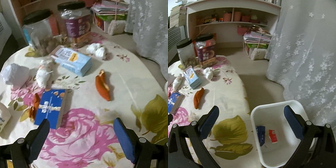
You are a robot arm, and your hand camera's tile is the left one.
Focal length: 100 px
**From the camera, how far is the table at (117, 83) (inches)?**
10.2 inches

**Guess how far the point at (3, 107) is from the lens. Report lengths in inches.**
7.9 inches

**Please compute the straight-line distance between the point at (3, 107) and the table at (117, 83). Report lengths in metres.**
0.311 metres

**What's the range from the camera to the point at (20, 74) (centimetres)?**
25.1 centimetres

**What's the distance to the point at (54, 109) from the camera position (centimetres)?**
21.1 centimetres

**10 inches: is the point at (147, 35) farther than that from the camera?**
yes

